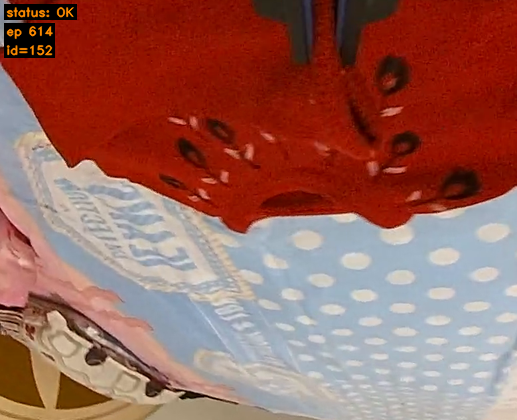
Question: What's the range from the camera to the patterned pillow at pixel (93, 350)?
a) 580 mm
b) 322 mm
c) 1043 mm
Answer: c) 1043 mm

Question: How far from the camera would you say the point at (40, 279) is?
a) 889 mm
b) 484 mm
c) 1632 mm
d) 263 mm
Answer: a) 889 mm

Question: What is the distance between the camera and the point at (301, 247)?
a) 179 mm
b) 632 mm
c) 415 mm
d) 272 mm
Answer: c) 415 mm

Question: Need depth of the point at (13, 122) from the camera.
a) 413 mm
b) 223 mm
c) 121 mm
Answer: a) 413 mm

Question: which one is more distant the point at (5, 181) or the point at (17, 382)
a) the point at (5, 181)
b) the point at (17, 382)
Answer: b) the point at (17, 382)

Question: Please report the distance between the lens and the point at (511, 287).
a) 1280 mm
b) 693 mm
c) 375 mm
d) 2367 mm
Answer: c) 375 mm

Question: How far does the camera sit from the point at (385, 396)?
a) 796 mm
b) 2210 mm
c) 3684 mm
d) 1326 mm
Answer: a) 796 mm

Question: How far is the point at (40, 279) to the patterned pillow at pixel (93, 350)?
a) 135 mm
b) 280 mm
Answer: b) 280 mm

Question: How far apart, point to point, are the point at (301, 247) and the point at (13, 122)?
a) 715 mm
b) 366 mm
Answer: b) 366 mm

